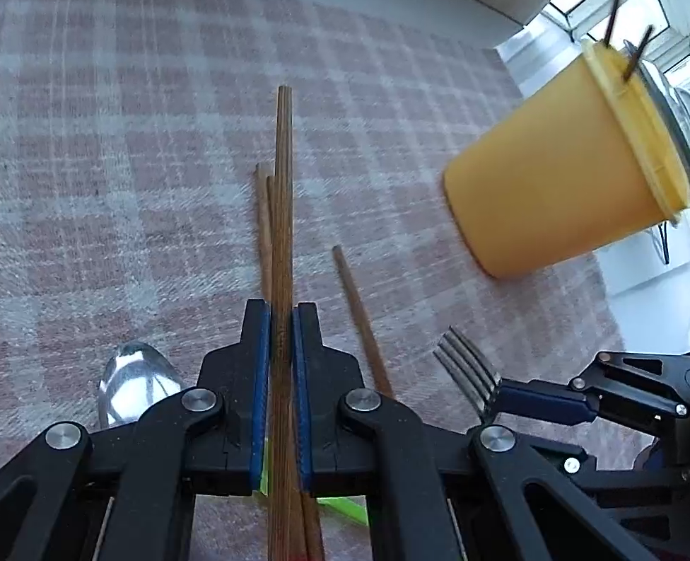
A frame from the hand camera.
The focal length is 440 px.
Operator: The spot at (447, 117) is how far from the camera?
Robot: 0.326 m, roughly.
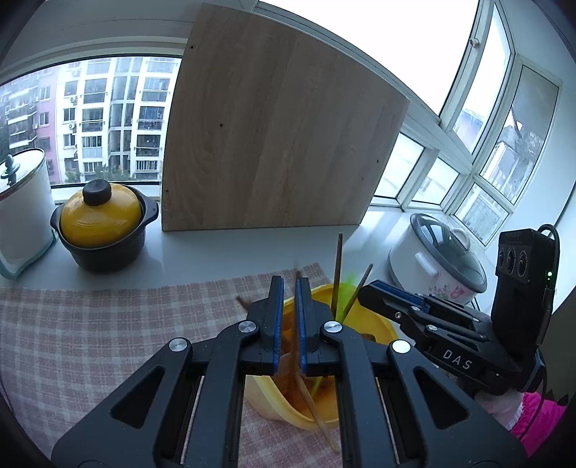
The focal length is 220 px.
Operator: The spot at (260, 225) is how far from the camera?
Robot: 0.490 m, roughly.
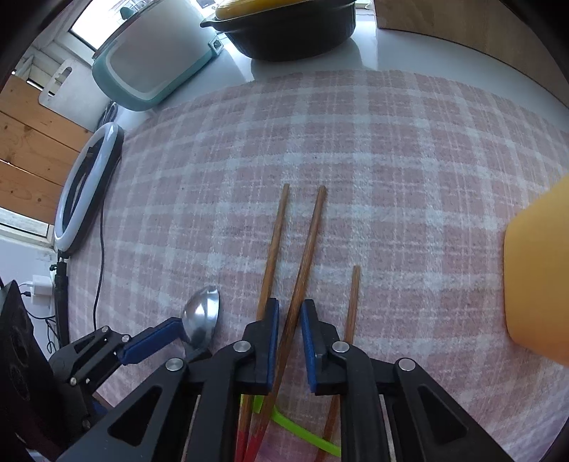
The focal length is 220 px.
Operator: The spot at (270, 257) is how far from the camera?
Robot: 0.138 m, roughly.
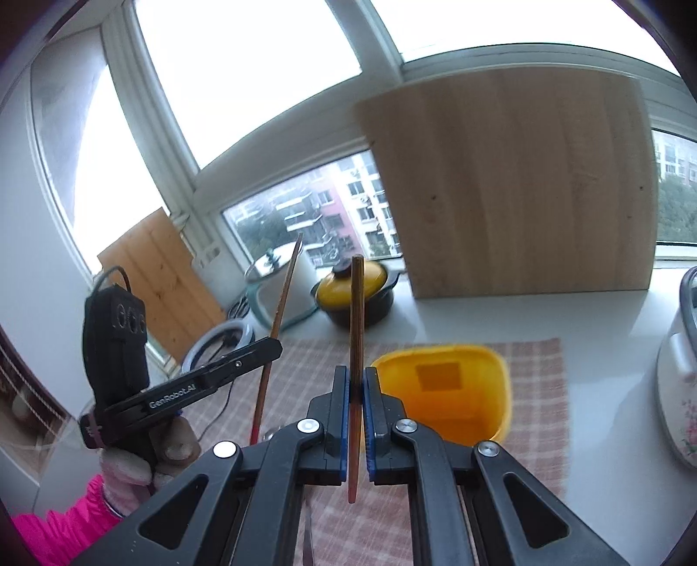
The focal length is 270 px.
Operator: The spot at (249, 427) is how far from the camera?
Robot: 0.446 m, roughly.
